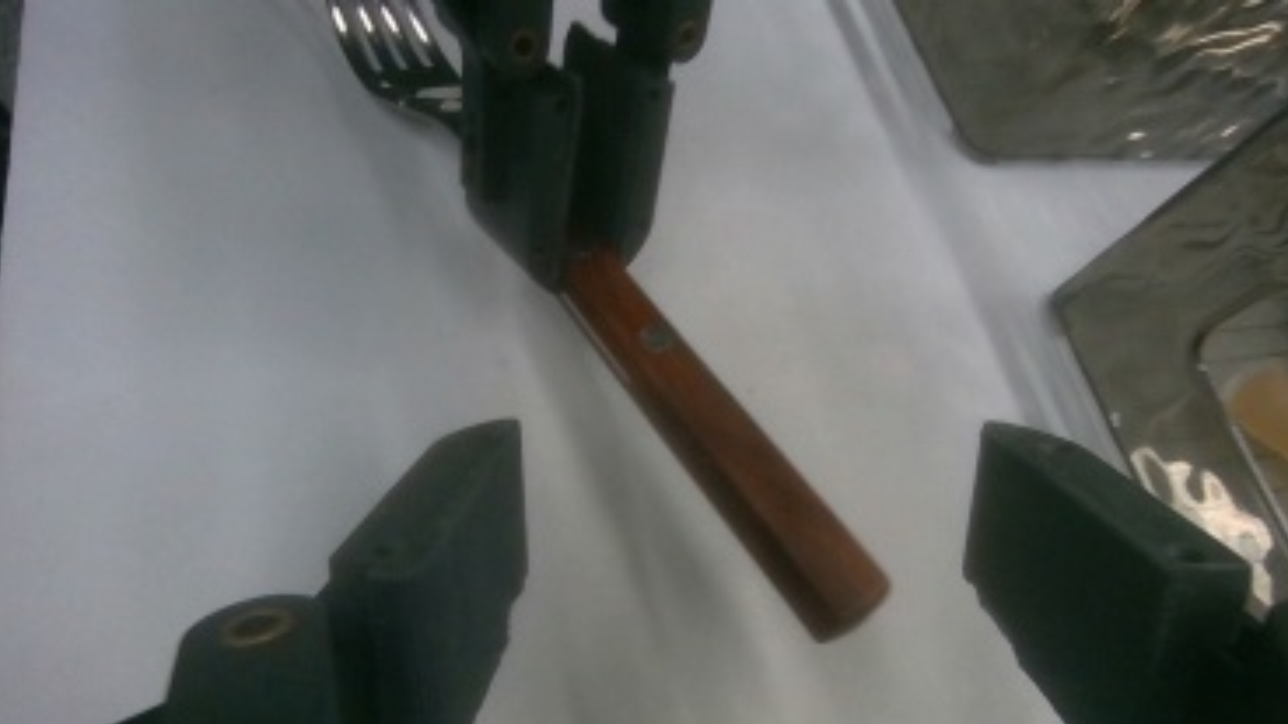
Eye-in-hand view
What length does the smooth brown wooden-looking handle @ (x=831, y=582) have, in inches? Digits only.
3.3
Jaw opening for the smooth brown wooden-looking handle @ (x=831, y=582), in inches? Digits only.
0.5
Checking: how far is the smooth brown wooden-looking handle @ (x=831, y=582) from my camera right now, in inches? Digits only.
4.7
